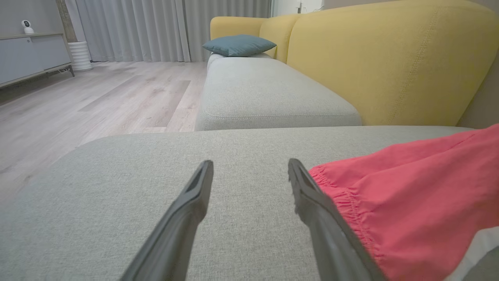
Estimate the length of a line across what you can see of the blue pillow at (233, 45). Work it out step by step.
Physical size ≈ 65.1 cm
Edge pixels: (202, 45), (276, 45)
Size in pixels = 276 - 202 = 74 px
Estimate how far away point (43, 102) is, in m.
1.497
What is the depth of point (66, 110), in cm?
137.8
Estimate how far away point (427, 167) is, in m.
0.170
